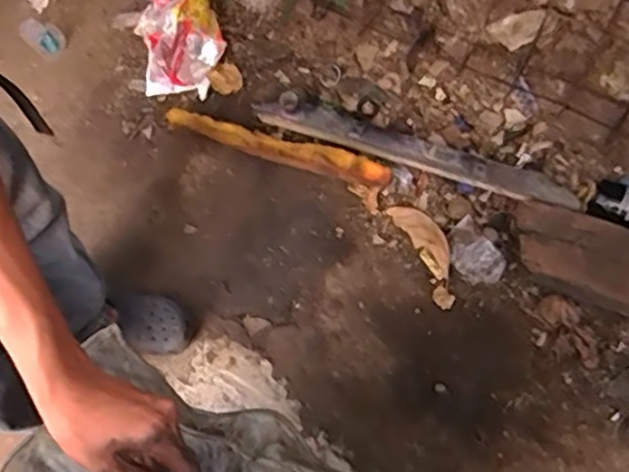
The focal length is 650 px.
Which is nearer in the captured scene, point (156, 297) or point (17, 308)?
point (17, 308)

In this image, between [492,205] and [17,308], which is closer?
[17,308]

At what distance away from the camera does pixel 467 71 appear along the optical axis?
3.723 ft

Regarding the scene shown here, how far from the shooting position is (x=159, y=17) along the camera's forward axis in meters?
1.29

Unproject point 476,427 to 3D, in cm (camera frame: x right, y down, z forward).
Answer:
(26.3, 31.1, 104.9)

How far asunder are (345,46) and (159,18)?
0.39m

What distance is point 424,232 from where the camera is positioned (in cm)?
112.0

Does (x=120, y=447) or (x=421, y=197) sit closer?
(x=120, y=447)

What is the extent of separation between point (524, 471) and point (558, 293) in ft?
0.95

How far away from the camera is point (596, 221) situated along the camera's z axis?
104.0 cm

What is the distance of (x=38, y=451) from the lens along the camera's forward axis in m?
0.55

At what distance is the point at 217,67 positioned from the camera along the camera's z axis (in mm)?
1243

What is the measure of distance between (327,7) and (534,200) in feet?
1.57

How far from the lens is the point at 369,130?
1.13 m

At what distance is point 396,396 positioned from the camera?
1076 mm

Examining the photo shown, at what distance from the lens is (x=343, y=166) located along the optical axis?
1125 mm

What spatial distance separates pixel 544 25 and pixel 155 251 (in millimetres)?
752

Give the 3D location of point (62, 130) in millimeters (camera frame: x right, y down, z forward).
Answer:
(-483, -201, 1250)

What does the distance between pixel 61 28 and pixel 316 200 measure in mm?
640

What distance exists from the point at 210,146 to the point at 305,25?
27.8 cm

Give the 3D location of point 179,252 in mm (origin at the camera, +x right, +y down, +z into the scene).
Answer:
(-244, 30, 1175)
